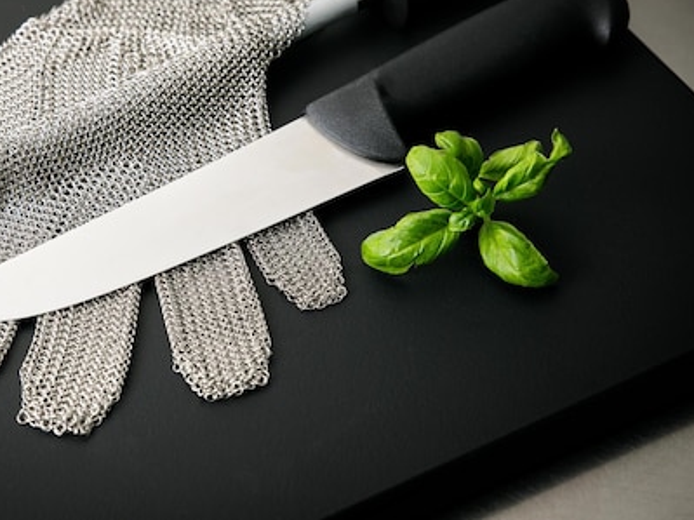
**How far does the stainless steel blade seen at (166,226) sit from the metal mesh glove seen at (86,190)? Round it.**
0.04 m.

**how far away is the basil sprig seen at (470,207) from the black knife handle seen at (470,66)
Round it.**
0.07 m.

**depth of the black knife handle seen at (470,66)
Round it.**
0.78 m.

